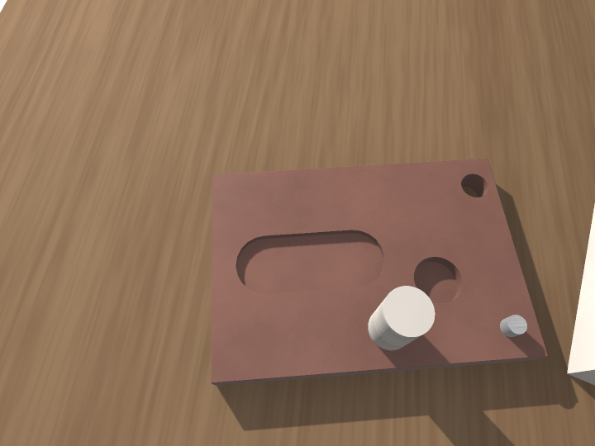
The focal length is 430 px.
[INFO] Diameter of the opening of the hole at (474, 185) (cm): 2.0
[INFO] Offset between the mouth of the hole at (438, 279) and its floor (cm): 1.0
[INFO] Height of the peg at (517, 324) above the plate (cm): 1.1
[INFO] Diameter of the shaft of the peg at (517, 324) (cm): 1.2
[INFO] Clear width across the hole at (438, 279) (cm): 3.3
